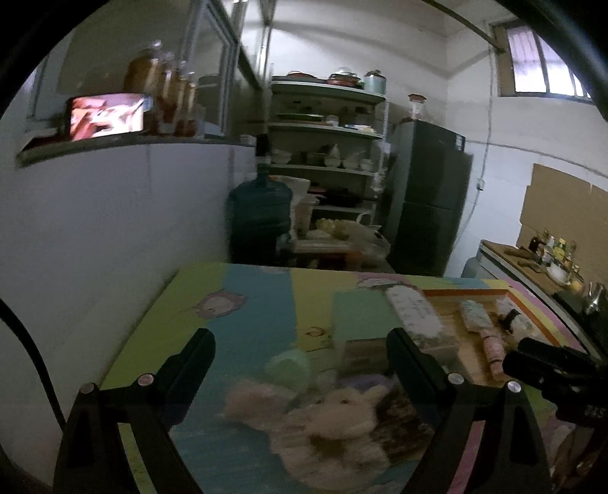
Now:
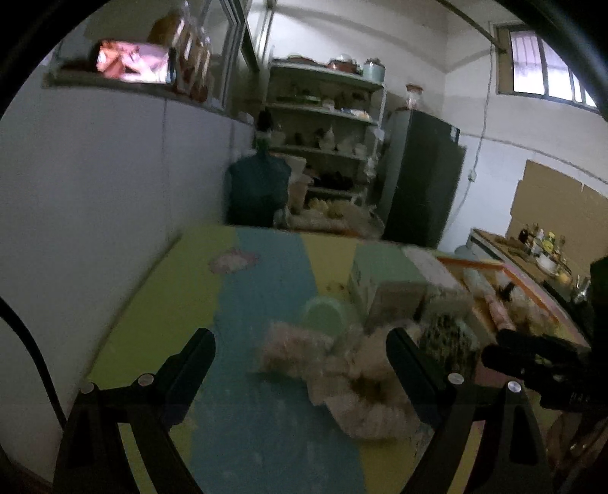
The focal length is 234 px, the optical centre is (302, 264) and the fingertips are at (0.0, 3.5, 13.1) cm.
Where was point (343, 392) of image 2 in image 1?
[300, 444]
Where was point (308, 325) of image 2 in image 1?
[273, 380]
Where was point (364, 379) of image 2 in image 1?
[320, 437]
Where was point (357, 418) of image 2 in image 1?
[308, 470]
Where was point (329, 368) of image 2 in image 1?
[290, 420]
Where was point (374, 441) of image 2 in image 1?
[322, 489]
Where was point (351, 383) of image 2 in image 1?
[311, 436]
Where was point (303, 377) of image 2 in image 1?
[265, 427]
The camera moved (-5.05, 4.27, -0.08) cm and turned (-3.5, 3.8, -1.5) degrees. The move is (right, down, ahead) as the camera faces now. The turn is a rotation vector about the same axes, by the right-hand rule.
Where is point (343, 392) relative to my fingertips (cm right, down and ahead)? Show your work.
Match in image 1: (300, 444)
Lens distortion: too large to triangulate
Depth by eye ≈ 17.1 cm
Right of the camera ≈ 3.4 cm
Down from the camera ≈ 10.6 cm
Offset = (right, down, depth) - fingertips = (3.4, 10.6, 17.1) - (0.0, 3.5, 13.1) = (3.4, 7.1, 4.0) cm
Between the fingers? no
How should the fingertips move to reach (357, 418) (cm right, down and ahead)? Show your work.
Match in image 1: (308, 470)
Lens distortion: too large to triangulate
Depth by eye ≈ 14.8 cm
Right of the camera ≈ 4.3 cm
Down from the camera ≈ 11.9 cm
Offset = (right, down, depth) - fingertips = (4.3, 11.9, 14.8) - (0.0, 3.5, 13.1) = (4.3, 8.4, 1.7) cm
Between the fingers? no
